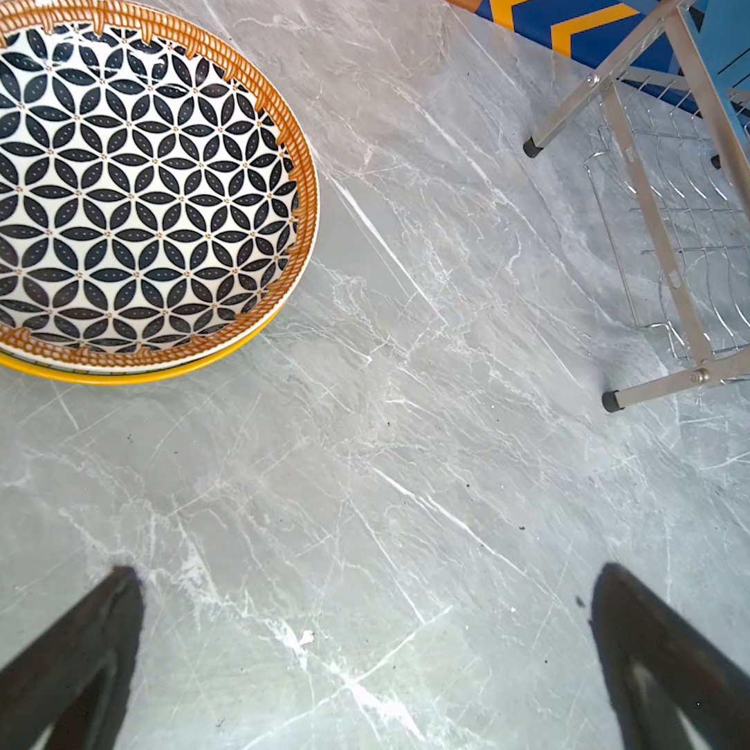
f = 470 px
To line the hand up with the flower-patterned plate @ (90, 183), how far left or right, and how far up or down?
6.3 inches left, 1.5 inches up

Checking: how far is the flower-patterned plate from my camera right now?
about 10.4 inches

